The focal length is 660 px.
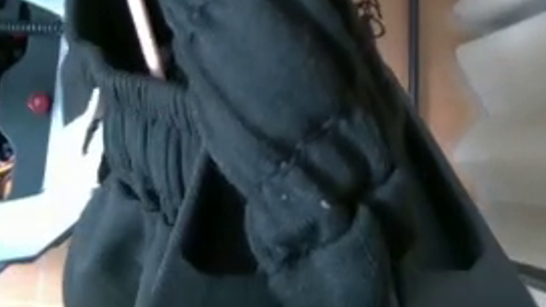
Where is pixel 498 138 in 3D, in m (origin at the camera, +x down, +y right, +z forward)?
(-0.029, 0.408, 1.194)

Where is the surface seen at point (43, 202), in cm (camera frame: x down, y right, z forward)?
(7.2, -34.0, 96.1)

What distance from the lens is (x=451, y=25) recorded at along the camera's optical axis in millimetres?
1326

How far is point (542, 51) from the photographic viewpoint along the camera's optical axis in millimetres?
1029

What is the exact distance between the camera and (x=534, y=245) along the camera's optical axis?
1.062 meters

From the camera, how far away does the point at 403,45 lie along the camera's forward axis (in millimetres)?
1317

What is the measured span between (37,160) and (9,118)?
7.5 centimetres

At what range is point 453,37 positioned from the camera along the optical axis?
132.7cm

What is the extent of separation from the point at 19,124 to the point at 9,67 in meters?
0.094

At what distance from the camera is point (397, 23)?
1.315 metres

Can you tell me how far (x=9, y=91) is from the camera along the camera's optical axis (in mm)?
957

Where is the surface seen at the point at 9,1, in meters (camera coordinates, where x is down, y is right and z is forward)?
(-0.233, -0.404, 0.966)

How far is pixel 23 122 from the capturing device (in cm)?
95.5

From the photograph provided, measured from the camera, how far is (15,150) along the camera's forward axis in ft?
3.139
